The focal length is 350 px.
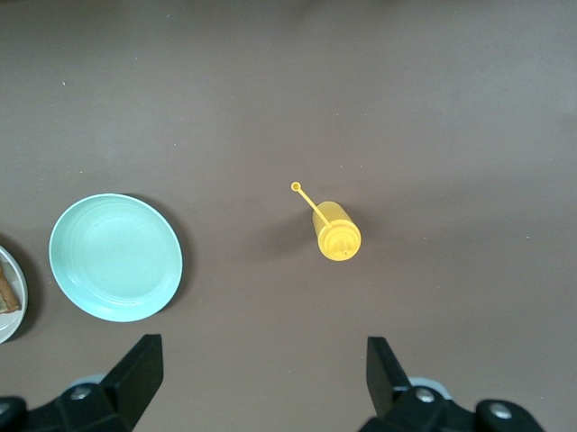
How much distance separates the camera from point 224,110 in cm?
49.6

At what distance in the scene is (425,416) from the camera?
3.74 inches

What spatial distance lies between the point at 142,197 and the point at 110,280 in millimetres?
143

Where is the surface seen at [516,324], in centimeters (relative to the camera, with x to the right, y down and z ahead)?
(35.9, 17.1, 55.0)

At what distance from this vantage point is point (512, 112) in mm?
490

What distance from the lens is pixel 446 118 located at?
1.619 ft

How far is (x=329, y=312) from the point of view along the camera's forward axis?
552mm

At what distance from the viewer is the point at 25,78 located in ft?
1.615

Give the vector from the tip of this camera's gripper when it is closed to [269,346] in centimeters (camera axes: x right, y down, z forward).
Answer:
(-2.4, 14.9, 40.1)

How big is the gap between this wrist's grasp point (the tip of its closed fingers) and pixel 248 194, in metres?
0.370

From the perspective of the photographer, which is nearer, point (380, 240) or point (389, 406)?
point (389, 406)

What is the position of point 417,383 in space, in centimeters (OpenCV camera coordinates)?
(21.1, 27.6, 57.4)

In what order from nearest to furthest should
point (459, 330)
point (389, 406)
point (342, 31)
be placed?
point (389, 406)
point (342, 31)
point (459, 330)

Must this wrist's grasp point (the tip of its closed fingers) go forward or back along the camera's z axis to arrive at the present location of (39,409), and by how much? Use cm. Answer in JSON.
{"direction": "back", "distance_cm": 5.7}

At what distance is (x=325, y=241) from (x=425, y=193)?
0.723ft

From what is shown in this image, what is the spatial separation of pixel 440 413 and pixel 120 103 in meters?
0.538

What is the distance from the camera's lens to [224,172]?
1.681 ft

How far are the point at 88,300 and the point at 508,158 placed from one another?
0.665m

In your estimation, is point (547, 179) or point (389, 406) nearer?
point (389, 406)

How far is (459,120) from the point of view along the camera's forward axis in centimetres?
49.4

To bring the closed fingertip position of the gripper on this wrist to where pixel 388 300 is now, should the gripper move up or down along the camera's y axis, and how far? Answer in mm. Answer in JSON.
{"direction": "down", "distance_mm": 70}

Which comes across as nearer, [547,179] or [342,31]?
[342,31]

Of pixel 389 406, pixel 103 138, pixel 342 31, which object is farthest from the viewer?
pixel 103 138

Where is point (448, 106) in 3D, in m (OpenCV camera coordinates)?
(0.223, -0.157, 0.491)

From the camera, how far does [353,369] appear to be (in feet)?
1.874

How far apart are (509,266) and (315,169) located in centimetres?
33.4

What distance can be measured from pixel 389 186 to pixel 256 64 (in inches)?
10.15
